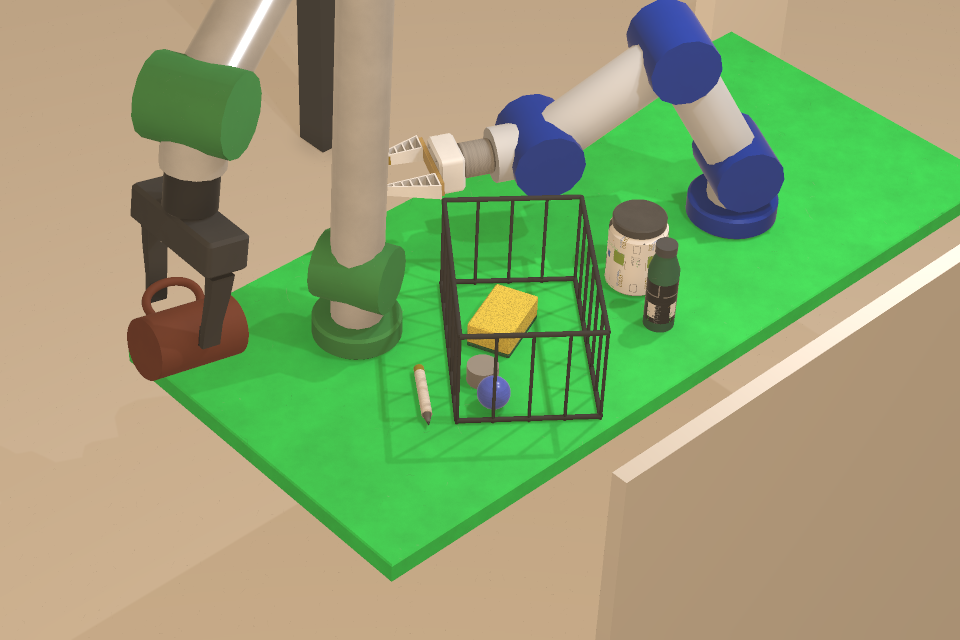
the sponge at pixel (x=503, y=318) camera distance:
9 feet
the bottle at pixel (x=662, y=287) camera distance:
9 feet
the jar at pixel (x=633, y=244) camera distance:
10 feet
the mug at pixel (x=179, y=334) camera distance:
8 feet
